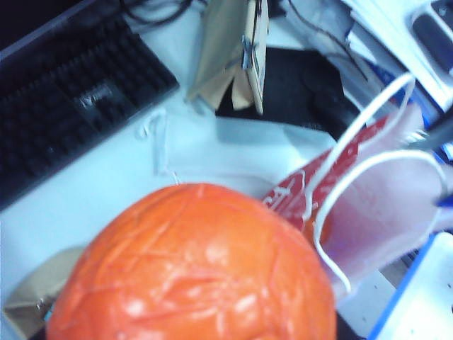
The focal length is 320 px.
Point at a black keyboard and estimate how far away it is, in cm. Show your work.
Location: (101, 76)
Endpoints: (34, 65), (90, 147)
Apparent size = √((90 − 34)² + (147 − 65)²) = 99 px
Physical size ≈ 13.5 cm
Distance = focal length × physical size / apparent size = 320 × 13.5 / 99 = 43.6 cm
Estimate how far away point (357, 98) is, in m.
0.62
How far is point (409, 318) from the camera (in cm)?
48.4
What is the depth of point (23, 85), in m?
0.43
